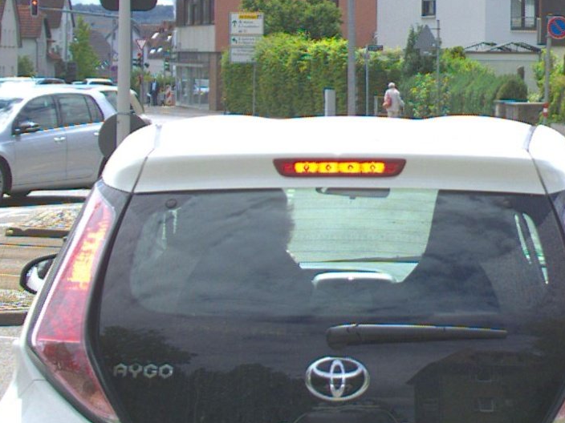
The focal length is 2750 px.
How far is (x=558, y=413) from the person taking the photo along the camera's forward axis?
5846 millimetres

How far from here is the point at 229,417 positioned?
5.93m

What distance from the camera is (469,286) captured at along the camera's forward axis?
595 centimetres

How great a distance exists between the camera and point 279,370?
234 inches

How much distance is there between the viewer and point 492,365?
5.87 metres
